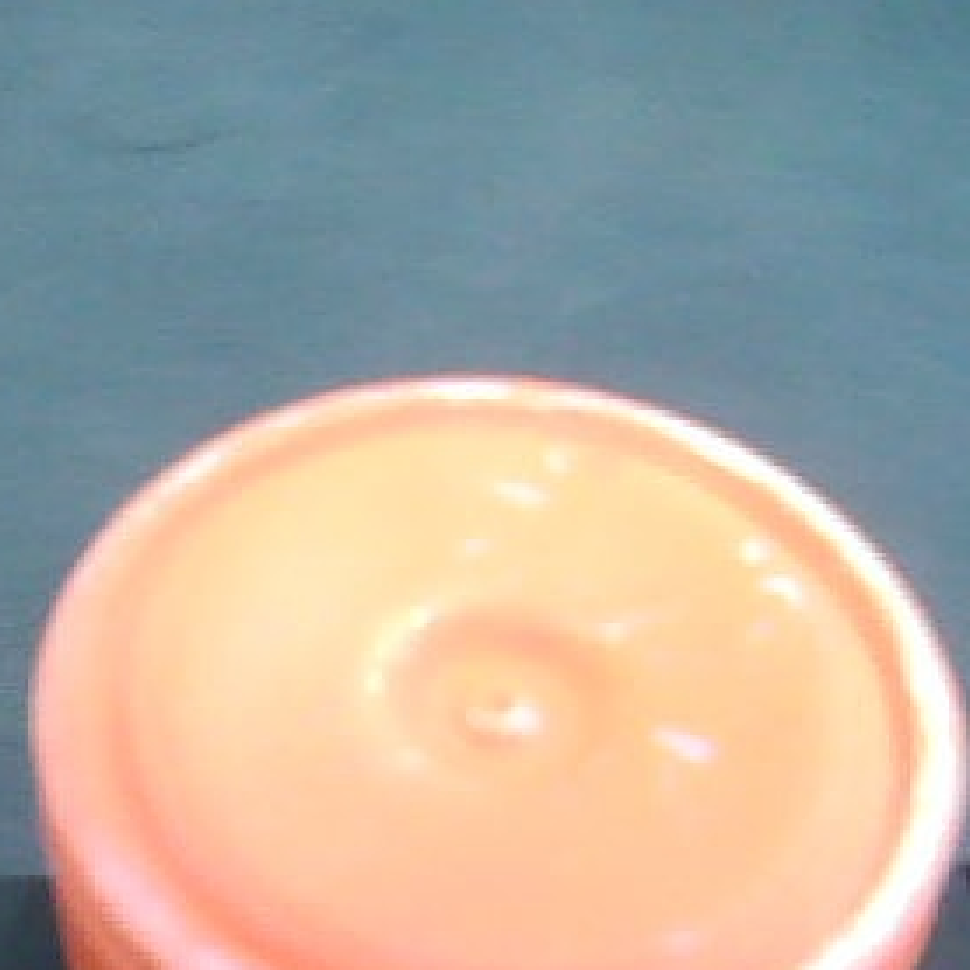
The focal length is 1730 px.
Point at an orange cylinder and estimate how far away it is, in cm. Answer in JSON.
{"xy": [502, 744], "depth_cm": 8.5}
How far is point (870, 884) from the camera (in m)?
0.080
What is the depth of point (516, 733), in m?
0.085
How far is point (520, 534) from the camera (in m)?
0.095
